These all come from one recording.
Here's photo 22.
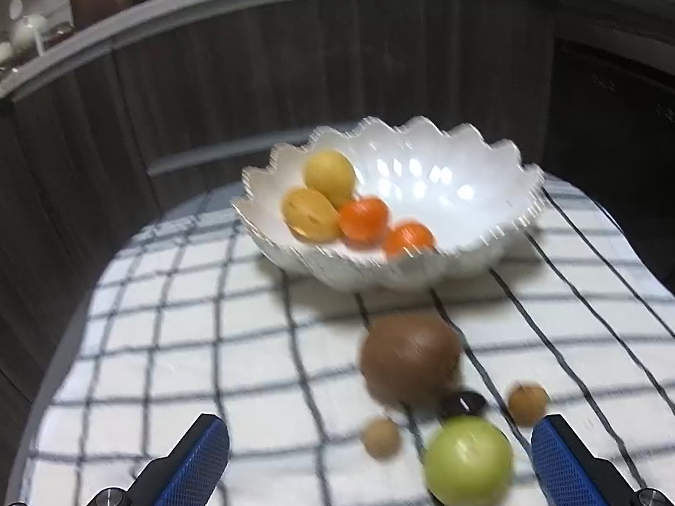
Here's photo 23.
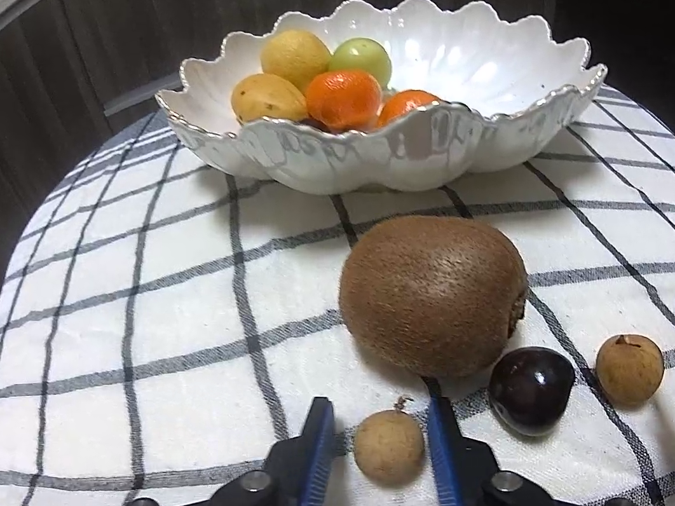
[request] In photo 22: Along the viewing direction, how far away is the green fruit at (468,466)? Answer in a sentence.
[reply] Measured from the camera, the green fruit at (468,466) is 0.169 m away.
